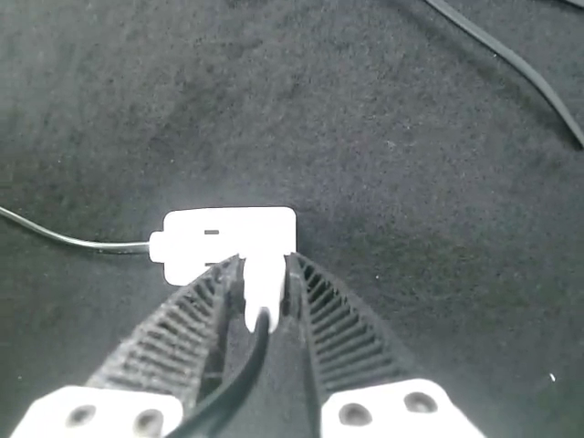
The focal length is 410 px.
camera depth of pixel column 23, row 370: 6.8 inches
sensor-to-pixel column 460, row 316 distance: 6.5 inches
pixel column 391, row 248 camera distance: 6.6 inches
Distance (pixel column 318, row 42, pixel column 133, row 411): 6.0 inches
farther from lens, pixel column 213, row 179 or pixel column 359, row 421: Pixel column 213, row 179
more distant of pixel column 318, row 42 / pixel column 133, row 411: Pixel column 318, row 42
